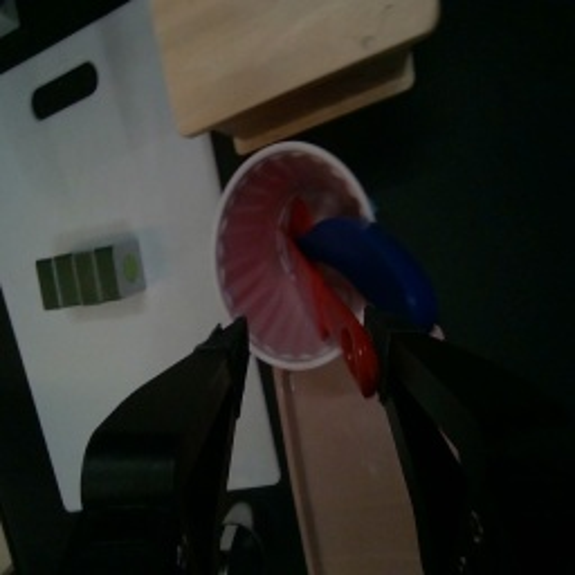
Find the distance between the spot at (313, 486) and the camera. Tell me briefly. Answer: Close to 34.5 cm.
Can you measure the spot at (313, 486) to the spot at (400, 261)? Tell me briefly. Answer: My estimate is 24.3 cm.
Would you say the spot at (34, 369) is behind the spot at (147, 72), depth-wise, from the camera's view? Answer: Yes.
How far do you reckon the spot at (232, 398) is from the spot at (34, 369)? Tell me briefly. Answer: They're about 39.4 cm apart.
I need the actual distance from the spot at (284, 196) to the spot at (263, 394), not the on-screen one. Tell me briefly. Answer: My estimate is 14.9 cm.
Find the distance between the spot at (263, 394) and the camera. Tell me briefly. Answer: I'd say 34.2 cm.
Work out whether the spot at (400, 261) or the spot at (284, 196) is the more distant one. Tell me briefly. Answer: I'd go with the spot at (284, 196).
